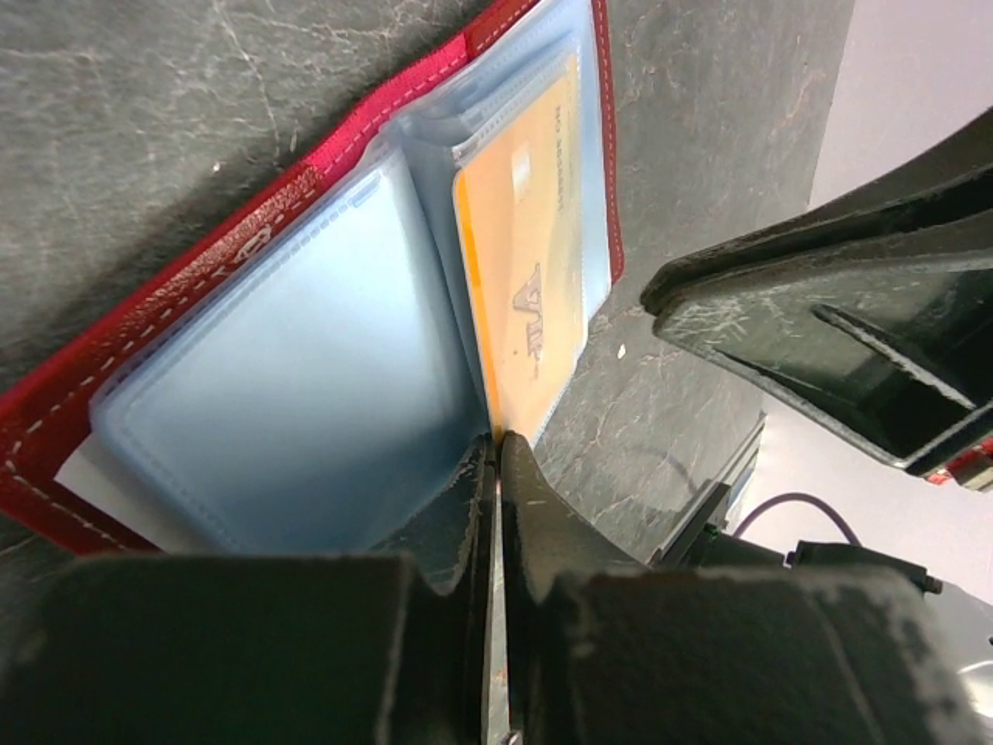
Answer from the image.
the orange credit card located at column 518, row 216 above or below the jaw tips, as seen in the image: above
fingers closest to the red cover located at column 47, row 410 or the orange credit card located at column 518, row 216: the orange credit card
